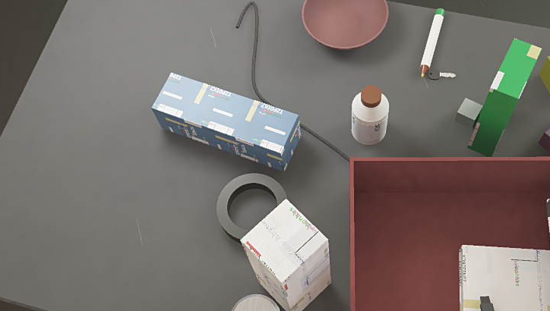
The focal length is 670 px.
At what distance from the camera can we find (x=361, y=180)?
3.227 feet

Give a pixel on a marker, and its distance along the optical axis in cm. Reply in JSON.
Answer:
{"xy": [432, 40], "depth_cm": 111.7}

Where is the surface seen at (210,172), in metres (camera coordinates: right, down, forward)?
(-0.103, 0.027, 1.069)

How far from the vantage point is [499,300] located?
91.1 cm

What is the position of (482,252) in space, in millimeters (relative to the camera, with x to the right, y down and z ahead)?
(290, 136, 940)

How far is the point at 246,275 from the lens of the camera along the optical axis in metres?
0.993

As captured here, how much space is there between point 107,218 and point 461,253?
1.761ft

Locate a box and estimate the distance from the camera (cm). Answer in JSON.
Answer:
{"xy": [228, 121], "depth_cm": 102.6}

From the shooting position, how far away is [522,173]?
0.940 meters

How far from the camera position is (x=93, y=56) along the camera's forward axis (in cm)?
118.5

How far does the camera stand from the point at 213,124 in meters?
1.027

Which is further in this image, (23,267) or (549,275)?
(23,267)

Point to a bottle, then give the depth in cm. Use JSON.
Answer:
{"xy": [369, 116], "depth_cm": 98.9}

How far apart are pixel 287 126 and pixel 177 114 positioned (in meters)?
0.172

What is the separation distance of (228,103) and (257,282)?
27.5 cm

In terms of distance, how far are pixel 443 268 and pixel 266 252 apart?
1.017 ft

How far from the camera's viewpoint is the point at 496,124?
0.948 meters

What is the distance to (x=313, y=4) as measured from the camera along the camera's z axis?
3.805 feet

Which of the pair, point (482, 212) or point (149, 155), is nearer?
point (482, 212)

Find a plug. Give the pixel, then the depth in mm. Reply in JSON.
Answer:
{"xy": [487, 309], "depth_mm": 894}

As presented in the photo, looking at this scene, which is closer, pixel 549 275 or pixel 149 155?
pixel 549 275
